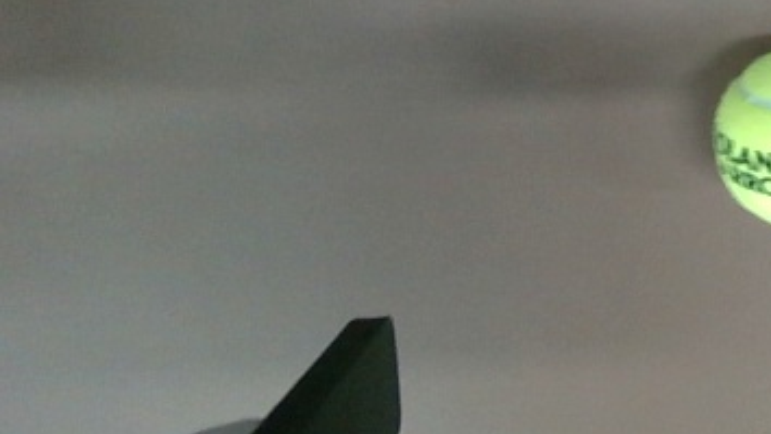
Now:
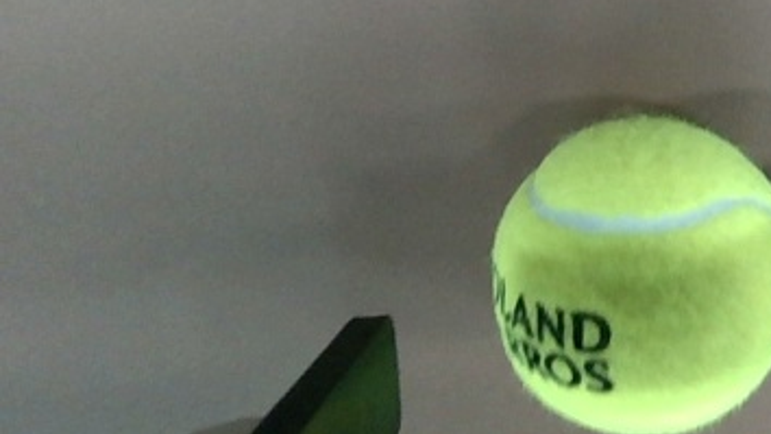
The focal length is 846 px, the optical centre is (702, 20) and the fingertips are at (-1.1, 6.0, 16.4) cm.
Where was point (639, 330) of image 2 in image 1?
out of view
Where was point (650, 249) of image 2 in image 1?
out of view
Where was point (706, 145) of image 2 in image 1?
out of view
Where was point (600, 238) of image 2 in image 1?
out of view
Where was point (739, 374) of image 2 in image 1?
out of view
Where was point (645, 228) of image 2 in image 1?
out of view
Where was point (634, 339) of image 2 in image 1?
out of view
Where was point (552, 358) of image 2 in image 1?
[764, 180]
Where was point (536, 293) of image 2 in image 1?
[754, 145]
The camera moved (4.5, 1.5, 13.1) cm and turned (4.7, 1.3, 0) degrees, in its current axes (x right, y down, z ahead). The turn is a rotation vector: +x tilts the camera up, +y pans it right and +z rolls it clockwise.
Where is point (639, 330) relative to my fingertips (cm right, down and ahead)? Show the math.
Same point in image 1: out of view, so can't triangulate
Depth ≈ 16.3 cm
Right of the camera = (x − centre x) × depth / focal length = (639 − 702) × 16.3 / 846 = -1.2 cm
Down from the camera = (y − centre y) × depth / focal length = (330 − 20) × 16.3 / 846 = 6.0 cm
Offset = (right, down, depth) − fingertips = (-1.2, 6.0, 16.3) − (-1.1, 6.0, 16.4) = (-0.1, 0.0, -0.1) cm
Between the fingers? yes
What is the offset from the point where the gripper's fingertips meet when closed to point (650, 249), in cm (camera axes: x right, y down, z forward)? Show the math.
Same point in image 1: out of view, so can't triangulate
Depth ≈ 16.6 cm
Right of the camera = (x − centre x) × depth / focal length = (650 − 702) × 16.6 / 846 = -1.0 cm
Down from the camera = (y − centre y) × depth / focal length = (249 − 20) × 16.6 / 846 = 4.5 cm
Offset = (right, down, depth) − fingertips = (-1.0, 4.5, 16.6) − (-1.1, 6.0, 16.4) = (0.1, -1.5, 0.2) cm
Between the fingers? maybe
